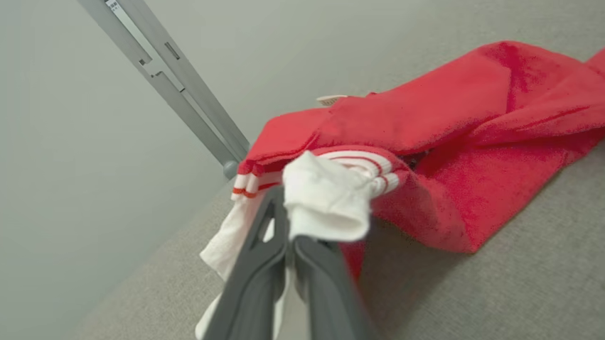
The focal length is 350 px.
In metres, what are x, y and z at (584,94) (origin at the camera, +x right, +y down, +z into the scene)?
(0.170, -0.046, 0.218)

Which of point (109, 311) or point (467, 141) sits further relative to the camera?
point (109, 311)

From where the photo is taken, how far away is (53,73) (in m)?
0.537

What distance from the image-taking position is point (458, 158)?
0.235m

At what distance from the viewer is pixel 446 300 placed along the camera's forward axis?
0.199 m

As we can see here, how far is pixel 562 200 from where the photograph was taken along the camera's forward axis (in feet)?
0.691

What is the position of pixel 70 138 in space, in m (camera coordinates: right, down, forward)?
(-0.400, -0.056, 0.572)

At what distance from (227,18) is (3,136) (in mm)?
437

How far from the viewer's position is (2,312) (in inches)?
22.39

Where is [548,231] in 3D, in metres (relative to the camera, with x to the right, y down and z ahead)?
(0.139, 0.035, 0.202)

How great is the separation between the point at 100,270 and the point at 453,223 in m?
0.680

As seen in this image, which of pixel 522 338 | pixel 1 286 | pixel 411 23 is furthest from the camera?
pixel 1 286

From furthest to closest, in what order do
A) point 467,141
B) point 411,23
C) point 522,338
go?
point 411,23 > point 467,141 > point 522,338

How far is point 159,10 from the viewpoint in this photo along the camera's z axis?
23.42 inches

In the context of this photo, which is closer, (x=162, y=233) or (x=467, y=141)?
(x=467, y=141)

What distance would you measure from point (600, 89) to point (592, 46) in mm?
104

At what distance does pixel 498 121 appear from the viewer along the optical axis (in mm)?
225

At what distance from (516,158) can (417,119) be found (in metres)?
0.066

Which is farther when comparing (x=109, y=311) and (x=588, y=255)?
(x=109, y=311)

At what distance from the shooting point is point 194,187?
723 millimetres

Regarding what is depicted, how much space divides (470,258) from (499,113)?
10.0 centimetres

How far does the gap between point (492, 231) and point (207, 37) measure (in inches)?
23.67

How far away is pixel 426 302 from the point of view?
203mm
